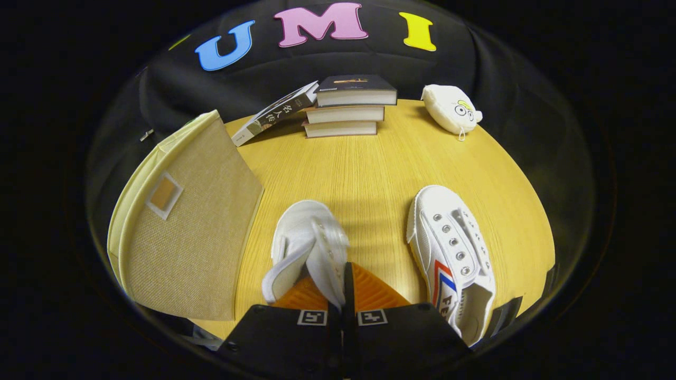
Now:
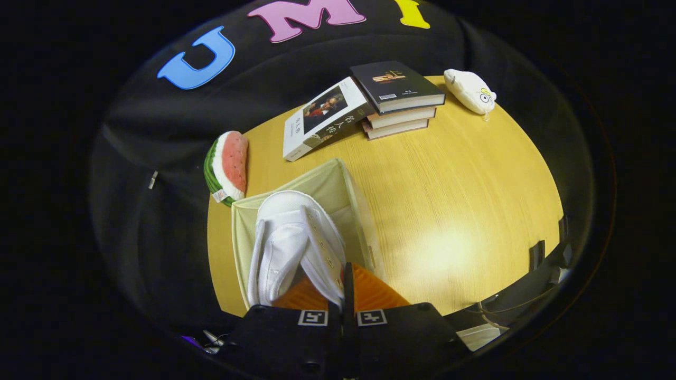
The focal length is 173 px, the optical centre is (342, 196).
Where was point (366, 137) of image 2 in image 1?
[305, 135]
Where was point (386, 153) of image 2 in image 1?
[314, 150]
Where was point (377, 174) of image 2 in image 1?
[291, 167]
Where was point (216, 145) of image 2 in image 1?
[195, 119]
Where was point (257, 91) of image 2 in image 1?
[252, 87]
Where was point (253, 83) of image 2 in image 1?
[251, 78]
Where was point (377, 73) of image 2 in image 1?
[344, 78]
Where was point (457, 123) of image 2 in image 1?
[418, 137]
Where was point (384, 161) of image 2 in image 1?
[305, 157]
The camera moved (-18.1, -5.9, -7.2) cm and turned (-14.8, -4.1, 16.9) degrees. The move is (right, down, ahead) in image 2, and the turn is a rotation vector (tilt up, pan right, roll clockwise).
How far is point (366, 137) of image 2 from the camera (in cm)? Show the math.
Match in image 1: (305, 135)
Lens distortion: too large to triangulate
Depth by eye ≈ 41.3 cm
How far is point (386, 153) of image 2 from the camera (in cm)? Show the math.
Match in image 1: (314, 150)
Lens distortion: too large to triangulate
Depth by eye ≈ 38.4 cm
